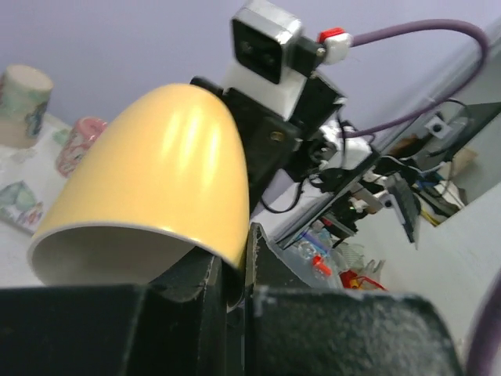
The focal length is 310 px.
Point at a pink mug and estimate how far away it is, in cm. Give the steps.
Location: (88, 128)
Edges: (57, 169), (96, 117)
Span in pixels = sqrt((96 - 57)^2 + (169 - 117)^2) = 65 px
Real span: about 13.4 cm
Distance = focal length * real span / span in pixels = 310 * 13.4 / 65 = 63.9 cm
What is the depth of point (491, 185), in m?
2.51
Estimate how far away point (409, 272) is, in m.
2.49
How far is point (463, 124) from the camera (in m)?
0.70
